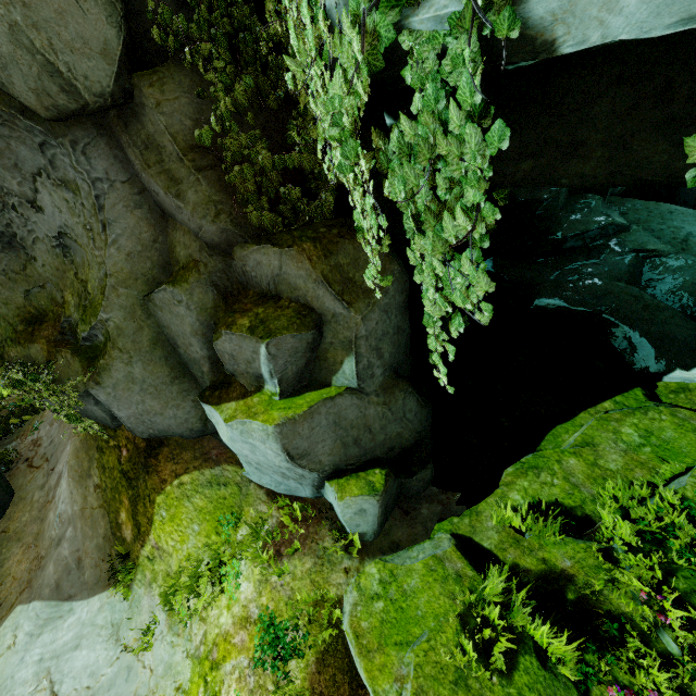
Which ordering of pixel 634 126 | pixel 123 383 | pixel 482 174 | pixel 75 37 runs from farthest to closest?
pixel 123 383 > pixel 75 37 > pixel 634 126 > pixel 482 174

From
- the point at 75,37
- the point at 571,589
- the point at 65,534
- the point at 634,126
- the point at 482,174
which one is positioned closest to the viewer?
the point at 482,174

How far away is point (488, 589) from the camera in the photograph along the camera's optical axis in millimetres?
4527

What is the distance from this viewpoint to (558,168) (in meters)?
3.11

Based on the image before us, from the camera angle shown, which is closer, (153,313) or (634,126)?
(634,126)

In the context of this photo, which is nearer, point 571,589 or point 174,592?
point 571,589

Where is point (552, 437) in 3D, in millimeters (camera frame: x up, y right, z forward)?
(-1897, 4335, 7359)

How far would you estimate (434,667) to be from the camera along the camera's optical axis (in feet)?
14.4

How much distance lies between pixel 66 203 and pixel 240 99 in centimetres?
352

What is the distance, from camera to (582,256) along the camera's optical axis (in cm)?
1189

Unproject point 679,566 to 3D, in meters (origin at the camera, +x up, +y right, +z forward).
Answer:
(-2.95, 4.49, 4.71)

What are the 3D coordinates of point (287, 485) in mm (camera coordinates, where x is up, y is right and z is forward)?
(-2546, -1117, 6441)

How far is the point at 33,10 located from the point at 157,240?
9.39 feet

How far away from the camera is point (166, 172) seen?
5.19 metres

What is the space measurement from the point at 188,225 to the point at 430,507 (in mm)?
6547

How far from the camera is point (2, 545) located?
8.88 meters

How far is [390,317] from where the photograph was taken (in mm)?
5566

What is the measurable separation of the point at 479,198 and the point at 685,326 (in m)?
9.75

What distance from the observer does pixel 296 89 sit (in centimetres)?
554

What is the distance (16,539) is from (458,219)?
12663mm

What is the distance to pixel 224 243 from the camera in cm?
548

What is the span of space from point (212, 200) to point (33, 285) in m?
4.60

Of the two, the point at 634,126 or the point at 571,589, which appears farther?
the point at 571,589
